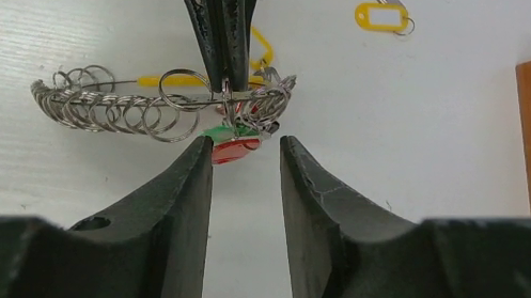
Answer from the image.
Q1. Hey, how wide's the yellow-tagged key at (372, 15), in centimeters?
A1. 2.3

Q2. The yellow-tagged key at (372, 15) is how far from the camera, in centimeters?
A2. 33.3

